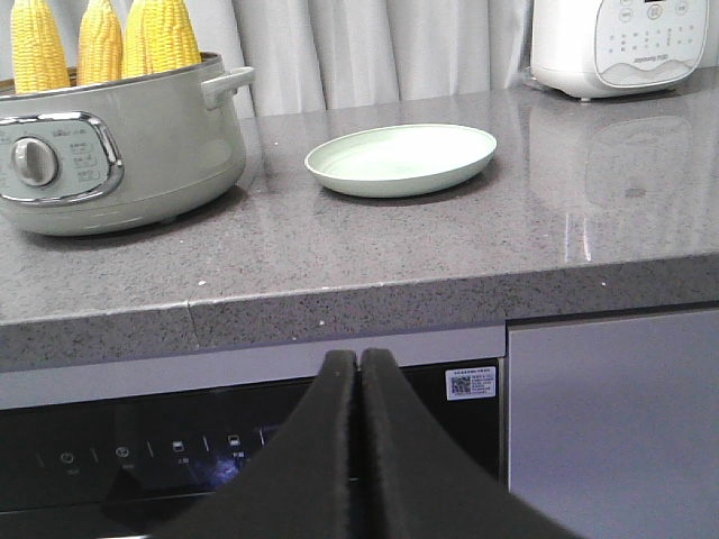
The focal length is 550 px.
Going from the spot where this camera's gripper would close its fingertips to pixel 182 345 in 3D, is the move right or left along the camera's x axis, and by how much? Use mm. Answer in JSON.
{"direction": "left", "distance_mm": 128}

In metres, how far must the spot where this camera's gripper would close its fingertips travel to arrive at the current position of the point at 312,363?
0.31

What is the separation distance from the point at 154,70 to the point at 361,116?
0.38 meters

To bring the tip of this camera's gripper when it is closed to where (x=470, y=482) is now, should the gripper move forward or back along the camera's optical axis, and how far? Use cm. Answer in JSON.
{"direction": "back", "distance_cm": 5.0}

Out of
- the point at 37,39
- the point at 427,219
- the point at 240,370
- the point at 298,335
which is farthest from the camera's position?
the point at 37,39

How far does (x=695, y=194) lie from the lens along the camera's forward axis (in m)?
0.46

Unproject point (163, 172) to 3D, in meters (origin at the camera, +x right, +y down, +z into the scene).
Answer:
(-0.171, -0.071, 0.488)

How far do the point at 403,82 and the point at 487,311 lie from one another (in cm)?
65.1

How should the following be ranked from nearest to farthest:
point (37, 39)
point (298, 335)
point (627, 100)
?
1. point (298, 335)
2. point (37, 39)
3. point (627, 100)

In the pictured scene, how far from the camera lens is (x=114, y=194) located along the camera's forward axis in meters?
0.47

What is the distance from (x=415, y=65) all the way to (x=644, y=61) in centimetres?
35.5

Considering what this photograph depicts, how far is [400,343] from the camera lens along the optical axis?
42.4cm

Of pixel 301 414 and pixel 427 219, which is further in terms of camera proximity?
pixel 427 219

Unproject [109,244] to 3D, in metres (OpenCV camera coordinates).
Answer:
(-0.224, -0.008, 0.503)

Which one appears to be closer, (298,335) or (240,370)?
(298,335)

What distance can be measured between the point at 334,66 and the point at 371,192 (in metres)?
0.51

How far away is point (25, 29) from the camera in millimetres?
555

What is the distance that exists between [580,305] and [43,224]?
1.467 ft

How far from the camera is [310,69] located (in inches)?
36.61

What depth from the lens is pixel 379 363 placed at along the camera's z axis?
0.321 ft

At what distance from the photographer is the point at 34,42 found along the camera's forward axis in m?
0.56

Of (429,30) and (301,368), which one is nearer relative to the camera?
(301,368)

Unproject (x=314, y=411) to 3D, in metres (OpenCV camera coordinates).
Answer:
(-0.007, 0.026, 0.090)

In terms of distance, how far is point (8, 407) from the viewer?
1.451 ft

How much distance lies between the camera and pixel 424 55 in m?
0.94

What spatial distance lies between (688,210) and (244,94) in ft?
2.38

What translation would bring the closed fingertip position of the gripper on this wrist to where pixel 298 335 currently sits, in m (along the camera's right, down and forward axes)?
(-0.044, 0.029, 0.281)
